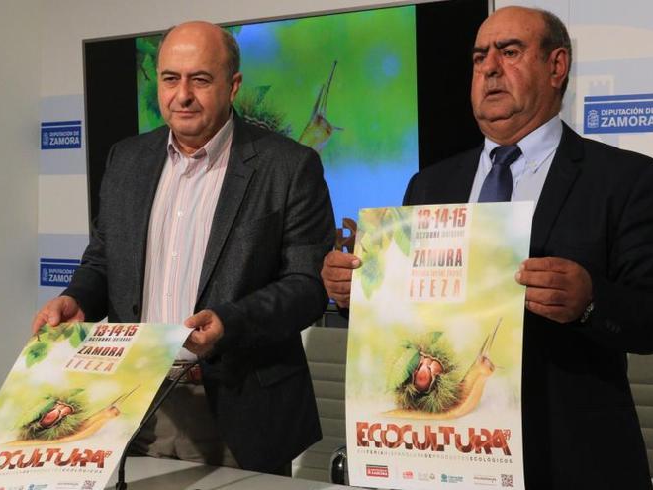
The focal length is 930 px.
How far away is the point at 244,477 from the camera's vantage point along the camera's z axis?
6.00 feet

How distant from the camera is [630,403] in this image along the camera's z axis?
1.80m

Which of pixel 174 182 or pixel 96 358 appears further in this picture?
pixel 174 182

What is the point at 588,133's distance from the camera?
3.78 m

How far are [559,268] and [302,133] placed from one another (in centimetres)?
282

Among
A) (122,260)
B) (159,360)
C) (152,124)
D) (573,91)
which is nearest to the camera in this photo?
(159,360)

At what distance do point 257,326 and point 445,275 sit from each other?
50 centimetres

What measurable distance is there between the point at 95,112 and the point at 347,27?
143 centimetres

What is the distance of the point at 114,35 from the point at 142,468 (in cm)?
335

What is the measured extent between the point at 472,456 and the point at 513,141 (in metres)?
0.73

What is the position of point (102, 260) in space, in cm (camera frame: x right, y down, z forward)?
(-56, 4, 231)

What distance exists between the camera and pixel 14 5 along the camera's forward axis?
4.98m

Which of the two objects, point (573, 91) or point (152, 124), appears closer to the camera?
point (573, 91)

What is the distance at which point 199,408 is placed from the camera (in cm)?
209

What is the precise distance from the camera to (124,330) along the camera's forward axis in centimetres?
176

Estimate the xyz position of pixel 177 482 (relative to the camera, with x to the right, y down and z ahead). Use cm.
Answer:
(-29, 46, 179)

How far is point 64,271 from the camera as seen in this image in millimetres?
5087

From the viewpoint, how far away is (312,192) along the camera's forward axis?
220cm

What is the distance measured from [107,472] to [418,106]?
276 centimetres

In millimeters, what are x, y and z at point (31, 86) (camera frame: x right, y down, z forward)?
(-1626, -871, 5093)

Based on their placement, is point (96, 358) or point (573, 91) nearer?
point (96, 358)

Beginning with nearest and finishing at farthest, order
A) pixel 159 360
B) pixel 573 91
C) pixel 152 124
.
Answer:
pixel 159 360
pixel 573 91
pixel 152 124

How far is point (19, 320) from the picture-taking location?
16.7 ft
